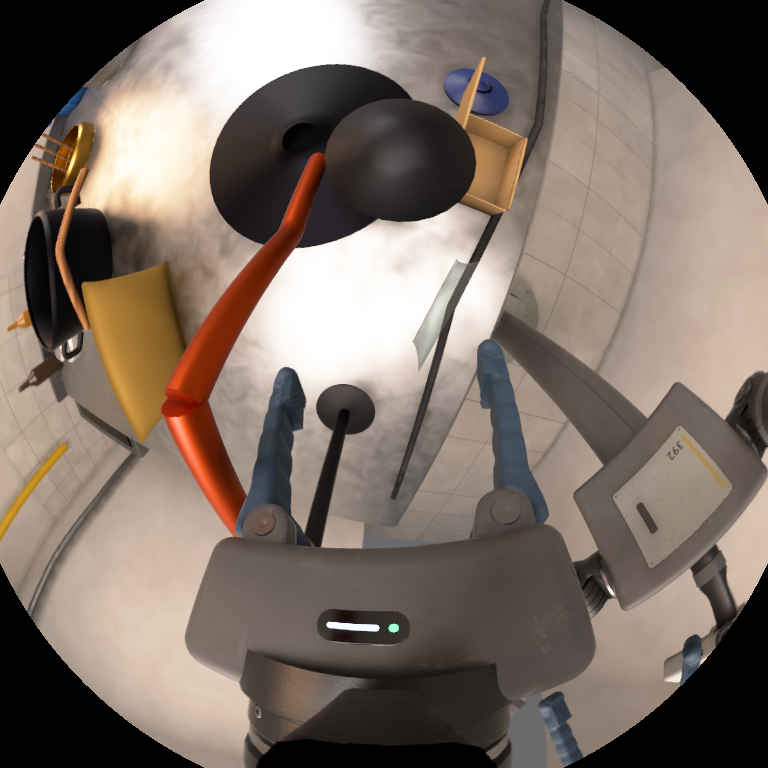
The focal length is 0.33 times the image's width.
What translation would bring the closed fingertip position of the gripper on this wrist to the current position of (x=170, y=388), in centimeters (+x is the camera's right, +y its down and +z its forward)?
(-7.5, 1.0, -11.1)

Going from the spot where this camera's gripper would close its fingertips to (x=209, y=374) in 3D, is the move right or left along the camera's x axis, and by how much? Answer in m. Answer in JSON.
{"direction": "left", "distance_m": 0.066}

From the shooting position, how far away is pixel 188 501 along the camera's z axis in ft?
3.985

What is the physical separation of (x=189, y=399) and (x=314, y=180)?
185 mm

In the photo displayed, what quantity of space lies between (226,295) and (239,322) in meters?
0.015

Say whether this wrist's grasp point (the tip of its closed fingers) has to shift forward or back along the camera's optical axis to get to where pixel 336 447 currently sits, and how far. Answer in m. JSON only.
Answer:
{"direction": "forward", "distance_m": 0.219}

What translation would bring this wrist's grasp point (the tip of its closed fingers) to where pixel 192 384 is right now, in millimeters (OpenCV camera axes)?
(-68, 9, -106)

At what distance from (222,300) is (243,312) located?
0.011 meters

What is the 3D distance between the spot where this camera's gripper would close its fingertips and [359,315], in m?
0.266

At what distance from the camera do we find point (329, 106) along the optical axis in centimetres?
22.0

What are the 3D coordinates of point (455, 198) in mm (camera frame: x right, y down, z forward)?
(55, -142, 155)

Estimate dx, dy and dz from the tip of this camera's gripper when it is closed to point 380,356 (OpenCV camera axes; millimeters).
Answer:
(-8, -40, 275)

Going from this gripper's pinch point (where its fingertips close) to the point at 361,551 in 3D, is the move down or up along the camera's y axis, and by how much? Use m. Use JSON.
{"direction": "down", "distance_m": 0.049}

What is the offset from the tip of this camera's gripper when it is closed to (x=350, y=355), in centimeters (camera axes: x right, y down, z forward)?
(-6.2, -4.3, 27.6)

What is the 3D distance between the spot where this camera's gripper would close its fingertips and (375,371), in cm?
29.0

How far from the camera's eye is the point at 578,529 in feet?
3.664

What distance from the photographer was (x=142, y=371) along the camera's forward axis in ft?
1.010

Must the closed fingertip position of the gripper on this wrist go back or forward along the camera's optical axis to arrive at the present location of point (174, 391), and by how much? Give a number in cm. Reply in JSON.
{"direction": "back", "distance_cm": 10.9}

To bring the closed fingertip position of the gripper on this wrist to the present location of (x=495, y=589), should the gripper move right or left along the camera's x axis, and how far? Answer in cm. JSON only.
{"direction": "right", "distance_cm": 2.1}

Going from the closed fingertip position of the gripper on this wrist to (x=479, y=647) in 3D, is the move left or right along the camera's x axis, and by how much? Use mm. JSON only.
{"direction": "right", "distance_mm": 16}
